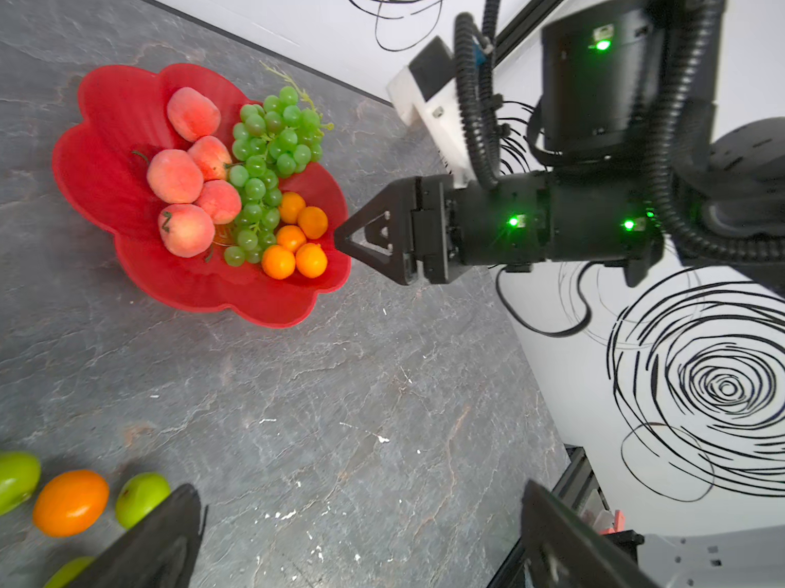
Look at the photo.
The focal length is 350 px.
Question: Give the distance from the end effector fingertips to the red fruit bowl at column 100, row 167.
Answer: That's about 30.0 cm.

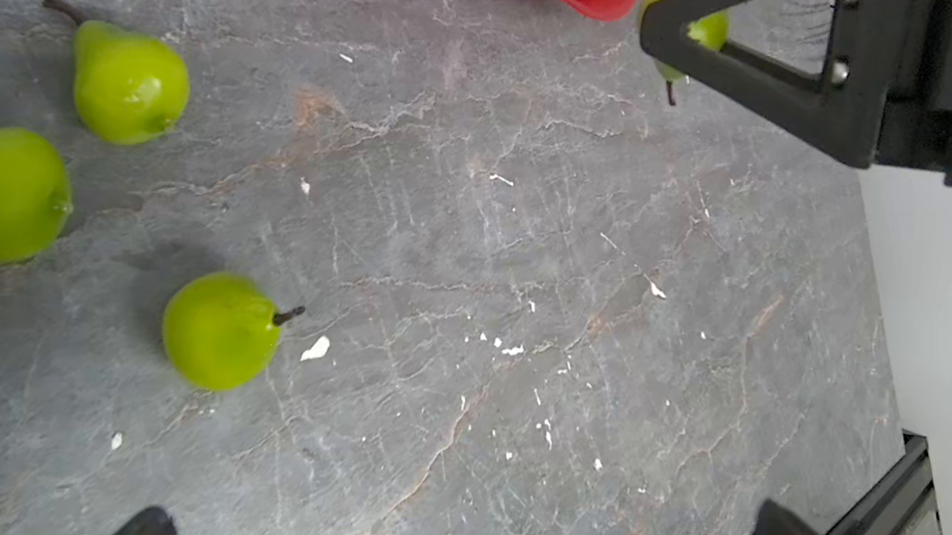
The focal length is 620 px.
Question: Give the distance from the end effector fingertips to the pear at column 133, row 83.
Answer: That's about 13.6 cm.

